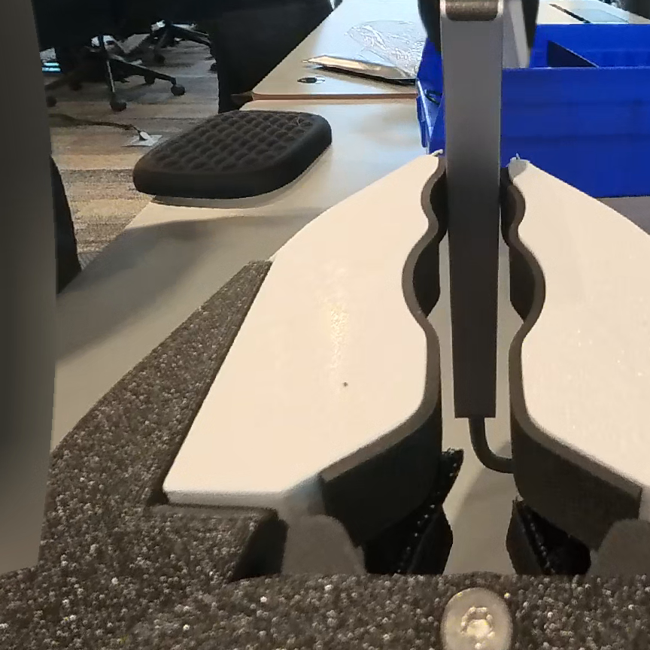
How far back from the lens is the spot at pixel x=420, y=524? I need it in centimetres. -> About 22.1 cm.
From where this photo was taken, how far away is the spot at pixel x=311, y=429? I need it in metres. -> About 0.074 m.
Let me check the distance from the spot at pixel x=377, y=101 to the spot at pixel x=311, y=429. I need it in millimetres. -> About 675 mm.
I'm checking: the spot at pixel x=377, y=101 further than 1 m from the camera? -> No.
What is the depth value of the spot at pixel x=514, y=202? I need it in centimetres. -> About 10.7 cm.
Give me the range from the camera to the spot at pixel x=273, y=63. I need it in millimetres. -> About 1249 mm.
